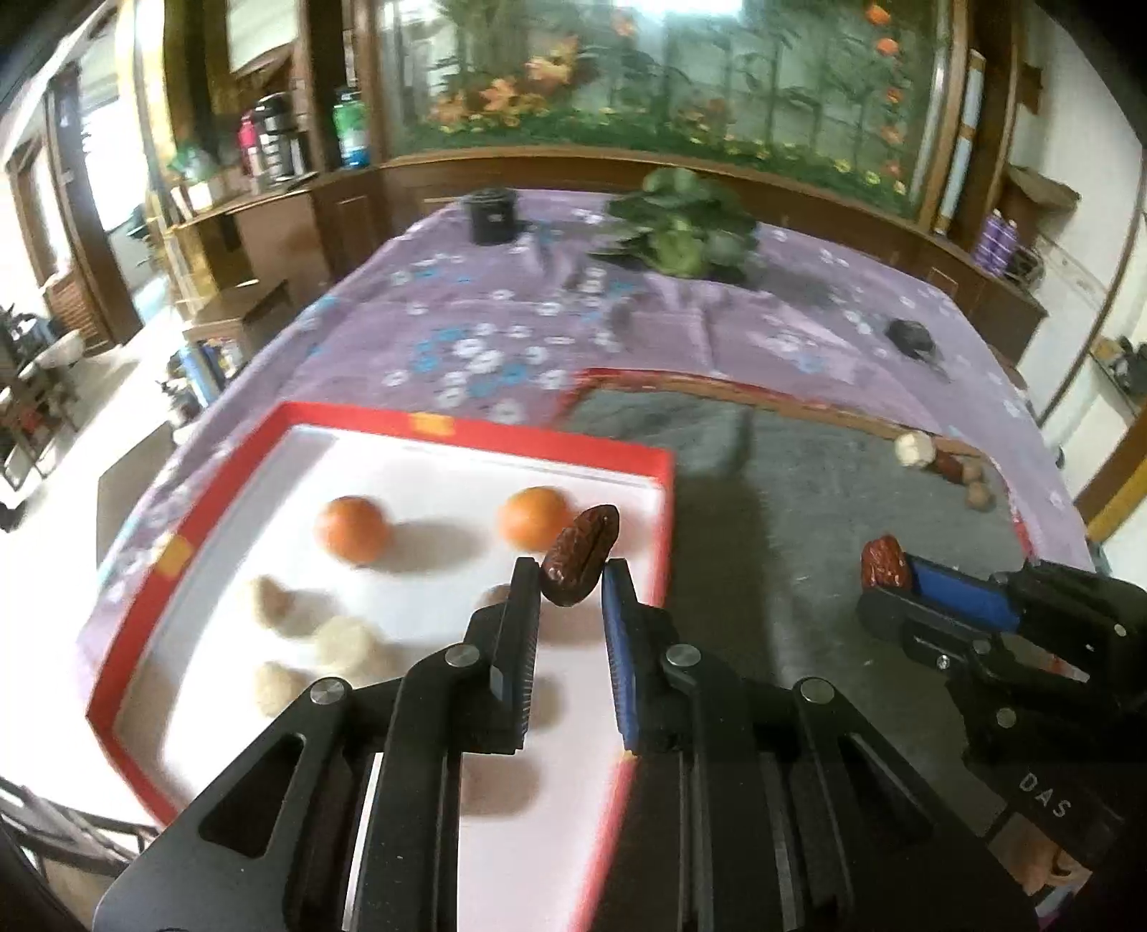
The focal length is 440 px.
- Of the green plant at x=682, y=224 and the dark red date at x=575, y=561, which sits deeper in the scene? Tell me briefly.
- I'd go with the green plant.
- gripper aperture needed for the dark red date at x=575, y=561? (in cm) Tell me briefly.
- It's about 1.5 cm across.
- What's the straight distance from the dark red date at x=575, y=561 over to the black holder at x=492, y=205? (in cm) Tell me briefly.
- The distance is about 47.9 cm.
